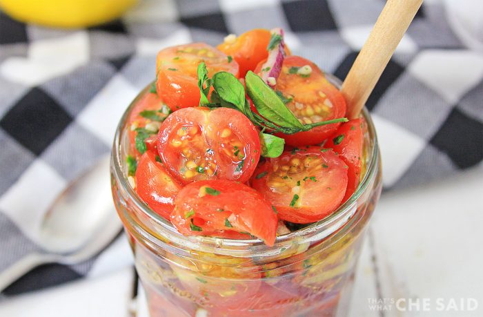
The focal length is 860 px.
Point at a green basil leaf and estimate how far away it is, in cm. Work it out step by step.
Position in the image: (269, 102)
Endpoints: (245, 77), (300, 128)
Size in pixels = √((300 − 245)² + (128 − 77)²) = 75 px
Physical size ≈ 2.1 cm
Distance from the camera = focal length × physical size / size in pixels = 860 × 2.1 / 75 = 24.1 cm
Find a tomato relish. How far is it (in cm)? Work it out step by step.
Position in the image: (241, 139)
Endpoints: (130, 128), (361, 151)
Size in pixels = √((361 − 130)² + (151 − 128)²) = 232 px
Physical size ≈ 6.4 cm
Distance from the camera = focal length × physical size / size in pixels = 860 × 6.4 / 232 = 23.7 cm
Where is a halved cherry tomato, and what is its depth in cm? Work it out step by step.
Position in the image: (223, 210)
Endpoints: (175, 203), (276, 218)
Size in pixels = √((276 − 175)² + (218 − 203)²) = 102 px
Physical size ≈ 2.6 cm
Distance from the camera = focal length × physical size / size in pixels = 860 × 2.6 / 102 = 21.9 cm
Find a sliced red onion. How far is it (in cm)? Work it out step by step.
Position in the image: (274, 59)
Endpoints: (268, 85), (280, 28)
Size in pixels = √((280 − 268)² + (85 − 28)²) = 58 px
Physical size ≈ 1.7 cm
Distance from the camera = focal length × physical size / size in pixels = 860 × 1.7 / 58 = 25.2 cm
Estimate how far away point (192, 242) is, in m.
0.238
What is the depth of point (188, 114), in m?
0.235
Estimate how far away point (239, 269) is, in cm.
24.1
